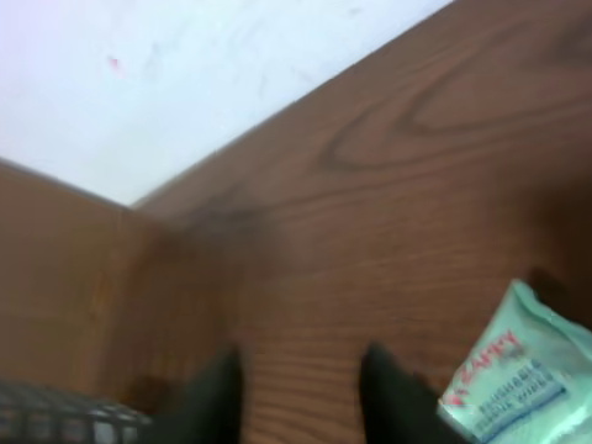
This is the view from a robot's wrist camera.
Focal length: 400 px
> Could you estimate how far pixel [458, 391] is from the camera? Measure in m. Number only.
0.179
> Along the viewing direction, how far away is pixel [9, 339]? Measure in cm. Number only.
57.6
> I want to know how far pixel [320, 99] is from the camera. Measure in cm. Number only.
41.5
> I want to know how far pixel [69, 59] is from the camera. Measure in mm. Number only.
436
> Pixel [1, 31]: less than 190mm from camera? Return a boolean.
False
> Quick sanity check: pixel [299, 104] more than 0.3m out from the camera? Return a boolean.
True
